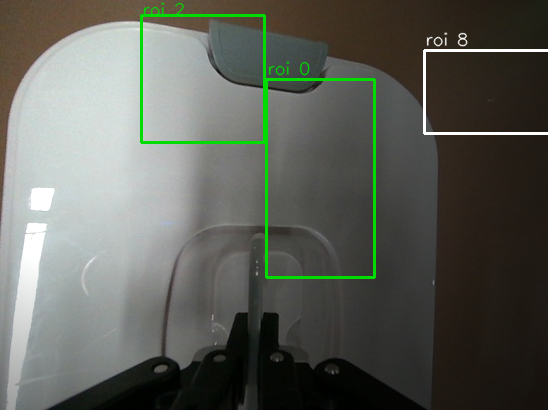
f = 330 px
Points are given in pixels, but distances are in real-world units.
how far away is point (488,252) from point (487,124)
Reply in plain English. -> I get 16.5 cm.
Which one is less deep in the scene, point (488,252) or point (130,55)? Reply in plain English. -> Point (130,55), I think.
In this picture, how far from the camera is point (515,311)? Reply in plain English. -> 43.0 cm from the camera.
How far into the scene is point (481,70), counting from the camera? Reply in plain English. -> 42.1 cm or so.
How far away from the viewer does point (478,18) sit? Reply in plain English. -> Estimated at 41.9 cm.
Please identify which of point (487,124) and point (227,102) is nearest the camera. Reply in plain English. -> Point (227,102), it seems.
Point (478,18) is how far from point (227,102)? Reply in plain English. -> approx 41.4 cm
